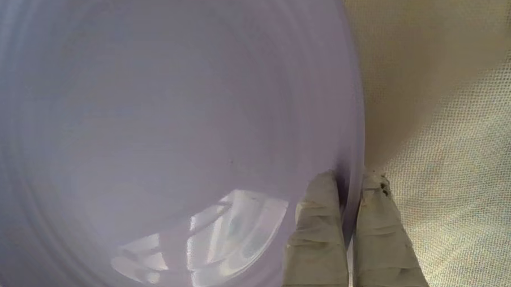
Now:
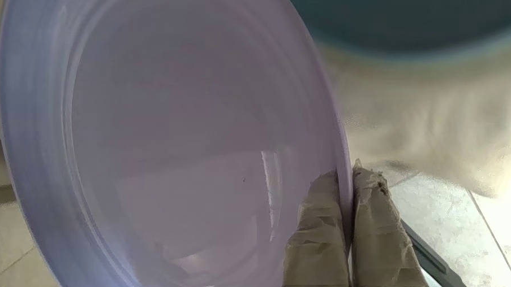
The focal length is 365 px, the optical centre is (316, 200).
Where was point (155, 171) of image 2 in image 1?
out of view
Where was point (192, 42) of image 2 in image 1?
out of view
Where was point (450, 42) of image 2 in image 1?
out of view
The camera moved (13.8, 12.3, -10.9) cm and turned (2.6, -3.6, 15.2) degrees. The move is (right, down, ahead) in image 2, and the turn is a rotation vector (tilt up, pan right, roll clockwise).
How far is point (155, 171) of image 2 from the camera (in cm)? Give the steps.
In image 1: out of view, so can't triangulate
Depth ≈ 19.4 cm
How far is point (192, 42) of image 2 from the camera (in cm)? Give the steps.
In image 1: out of view, so can't triangulate
Depth ≈ 16.0 cm
